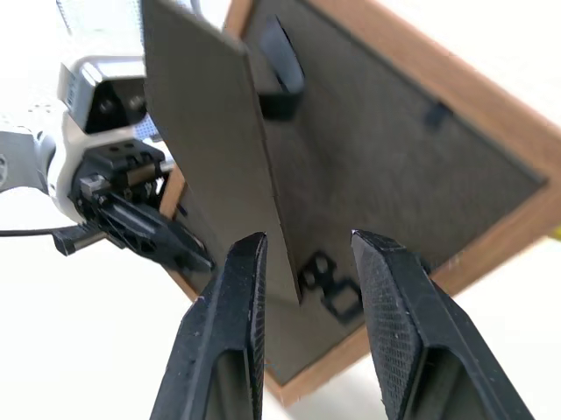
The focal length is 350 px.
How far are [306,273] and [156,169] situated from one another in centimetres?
11.4

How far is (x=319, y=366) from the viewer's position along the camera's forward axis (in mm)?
161

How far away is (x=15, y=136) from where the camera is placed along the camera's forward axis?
22.6 cm

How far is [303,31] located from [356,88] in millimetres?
26

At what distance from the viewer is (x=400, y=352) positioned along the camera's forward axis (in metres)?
0.065

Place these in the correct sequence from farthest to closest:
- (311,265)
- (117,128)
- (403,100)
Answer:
(117,128) → (311,265) → (403,100)

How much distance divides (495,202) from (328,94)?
60 mm

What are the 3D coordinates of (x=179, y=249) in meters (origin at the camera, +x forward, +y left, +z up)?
(0.171, 0.048, -0.020)

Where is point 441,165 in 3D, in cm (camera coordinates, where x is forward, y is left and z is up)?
(10.1, -4.8, 1.3)

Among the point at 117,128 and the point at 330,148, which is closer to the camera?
the point at 330,148

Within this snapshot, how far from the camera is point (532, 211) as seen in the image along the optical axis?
0.297 ft

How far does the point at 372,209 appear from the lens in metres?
0.119

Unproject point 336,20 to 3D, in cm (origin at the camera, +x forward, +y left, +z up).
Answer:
(10.4, -1.8, 5.8)

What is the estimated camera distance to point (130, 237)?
0.180m

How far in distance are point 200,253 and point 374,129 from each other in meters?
0.104

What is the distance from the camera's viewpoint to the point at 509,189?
9.2 cm

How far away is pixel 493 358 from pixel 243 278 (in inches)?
1.83

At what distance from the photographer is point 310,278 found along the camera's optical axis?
0.148 metres

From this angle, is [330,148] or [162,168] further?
[162,168]

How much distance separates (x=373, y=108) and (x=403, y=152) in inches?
0.65

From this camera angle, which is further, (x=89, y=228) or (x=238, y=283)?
(x=89, y=228)

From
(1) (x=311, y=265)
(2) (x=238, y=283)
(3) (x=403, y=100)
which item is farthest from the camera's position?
(1) (x=311, y=265)

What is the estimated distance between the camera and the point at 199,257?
17.0 cm
